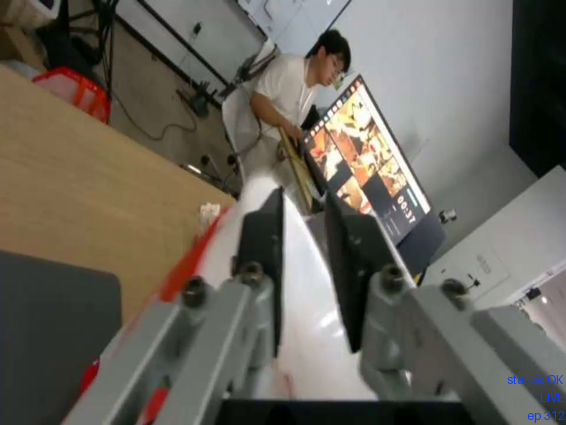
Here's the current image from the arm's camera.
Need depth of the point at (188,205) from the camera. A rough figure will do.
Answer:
The camera is 0.7 m from the point at (188,205).
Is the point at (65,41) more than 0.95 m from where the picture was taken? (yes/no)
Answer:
Yes
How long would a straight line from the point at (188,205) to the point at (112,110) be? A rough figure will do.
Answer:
~1.6 m
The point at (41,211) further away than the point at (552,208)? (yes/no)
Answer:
No
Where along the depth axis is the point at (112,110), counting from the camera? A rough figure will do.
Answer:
Looks like 1.9 m.
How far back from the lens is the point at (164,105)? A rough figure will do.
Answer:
The camera is 2.5 m from the point at (164,105).
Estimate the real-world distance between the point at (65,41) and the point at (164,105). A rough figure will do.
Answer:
Roughly 0.9 m.
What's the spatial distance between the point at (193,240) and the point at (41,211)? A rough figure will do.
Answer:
approx 0.3 m
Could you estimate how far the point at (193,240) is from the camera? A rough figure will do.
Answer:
It's 0.6 m away.
